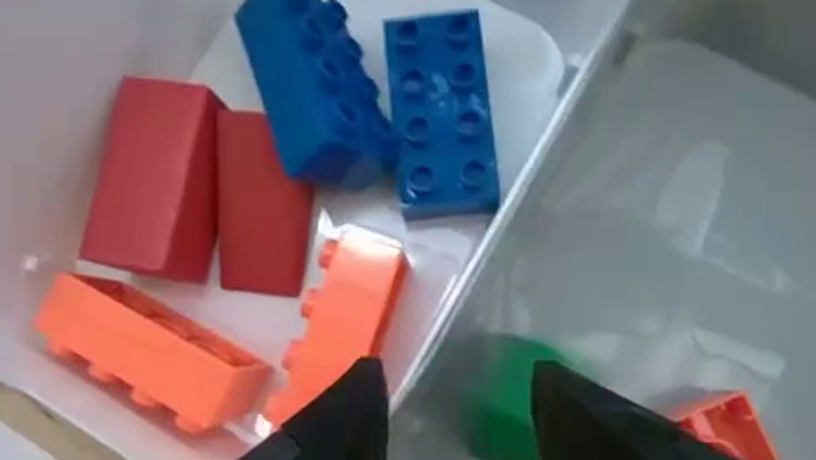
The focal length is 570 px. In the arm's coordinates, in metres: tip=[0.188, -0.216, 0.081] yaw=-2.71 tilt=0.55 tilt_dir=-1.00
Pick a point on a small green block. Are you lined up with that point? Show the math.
Small green block: pixel (507, 396)
Spot straight below the gripper: (465, 387)
Gap right in the picture ≈ 0.013 m
Gap up in the picture ≈ -0.003 m
Picture right, in the arm's axes = (cos(yaw), sin(yaw)) = (cos(-2.71), sin(-2.71)) = (-0.908, -0.418)
Picture up, in the arm's axes = (-sin(yaw), cos(yaw)) = (0.418, -0.908)
Move = gap right * picture right + gap up * picture up = 0.013 * (-0.908, -0.418) + (-0.003) * (0.418, -0.908) = (-0.013, -0.003) m
New position = tip + move = (0.188, -0.216) + (-0.013, -0.003) = (0.175, -0.219) m
Length of the move = sqrt((-0.013)^2 + (-0.003)^2) = 0.013 m
Lined up (within 0.02 m)? 0.013 < 0.02, so yes
